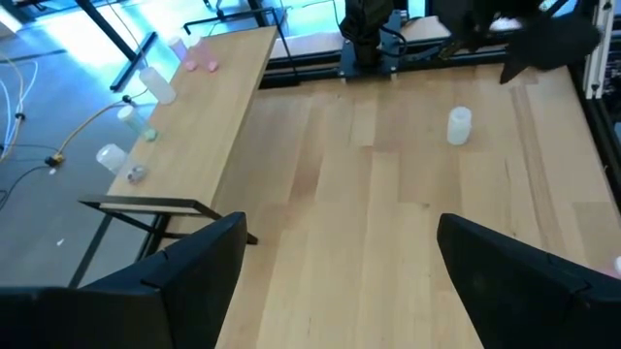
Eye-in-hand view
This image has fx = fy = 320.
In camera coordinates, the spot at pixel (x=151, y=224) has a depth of 59 centimetres.
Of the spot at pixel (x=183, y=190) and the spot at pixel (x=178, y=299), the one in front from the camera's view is the spot at pixel (x=178, y=299).
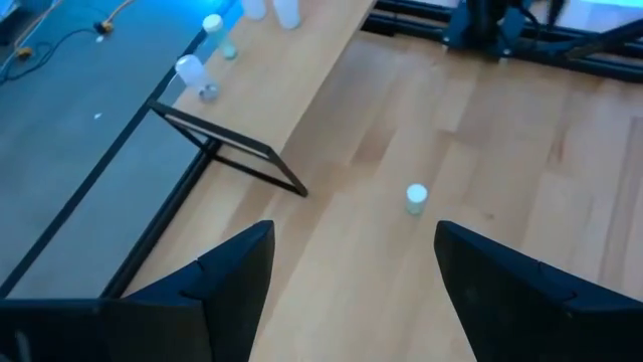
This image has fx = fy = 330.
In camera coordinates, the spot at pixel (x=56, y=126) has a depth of 194 centimetres.
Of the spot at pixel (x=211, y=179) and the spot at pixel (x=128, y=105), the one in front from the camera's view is the spot at pixel (x=211, y=179).
